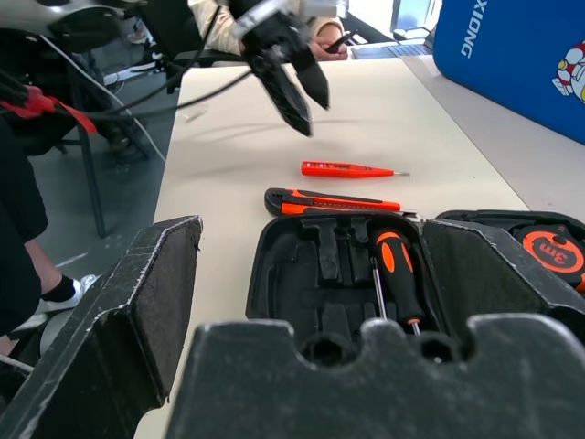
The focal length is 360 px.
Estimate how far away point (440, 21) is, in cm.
56.5
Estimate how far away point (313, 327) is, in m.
0.272
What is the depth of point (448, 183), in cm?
39.8
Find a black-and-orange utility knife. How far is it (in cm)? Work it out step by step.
Pixel: (283, 201)
Opposite edges: (264, 201), (400, 205)
Size in the image = sqrt((400 - 264)^2 + (205 - 201)^2) = 136 px
True size ≈ 13.5 cm
Depth = focal length * true size / size in the image = 360 * 13.5 / 136 = 35.7 cm
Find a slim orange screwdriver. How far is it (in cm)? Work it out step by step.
Pixel: (338, 169)
Opposite edges: (302, 168), (408, 173)
Size in the image = sqrt((408 - 302)^2 + (173 - 168)^2) = 106 px
True size ≈ 12.1 cm
Depth = focal length * true size / size in the image = 360 * 12.1 / 106 = 41.1 cm
